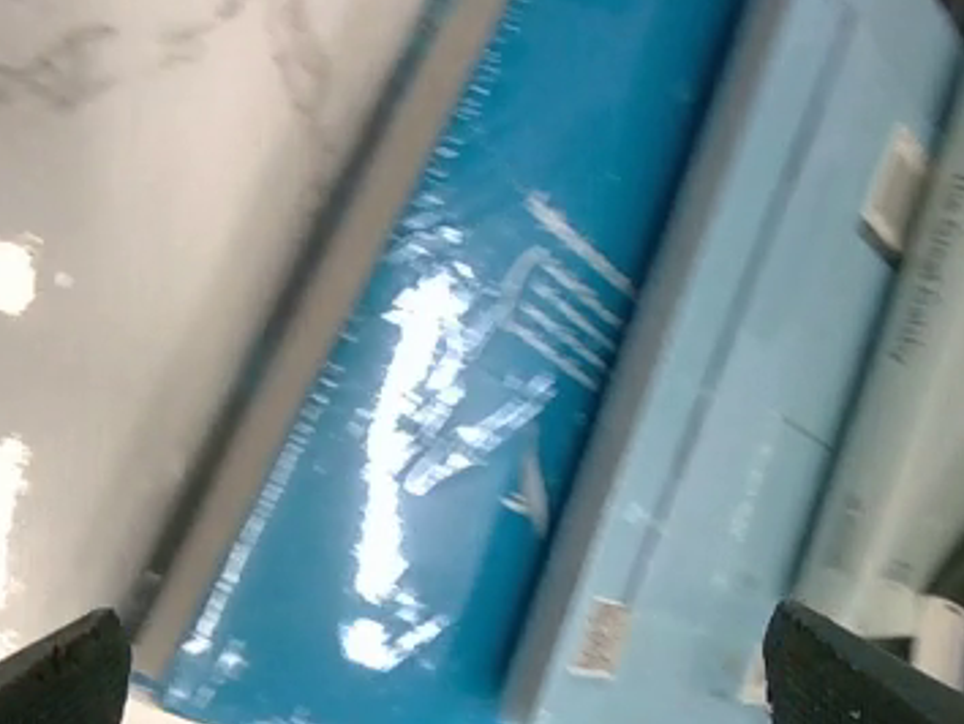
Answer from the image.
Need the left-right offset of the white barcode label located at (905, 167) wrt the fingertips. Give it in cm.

Looks like 12.6 cm to the right.

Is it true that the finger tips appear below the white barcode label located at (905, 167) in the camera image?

Yes.

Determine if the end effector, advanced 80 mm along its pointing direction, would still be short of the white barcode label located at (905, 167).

Yes.

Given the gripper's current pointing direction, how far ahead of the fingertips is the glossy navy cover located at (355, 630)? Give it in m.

The glossy navy cover located at (355, 630): 0.047 m.

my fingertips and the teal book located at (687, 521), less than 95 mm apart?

No.

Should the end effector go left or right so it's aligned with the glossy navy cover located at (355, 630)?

That's left.

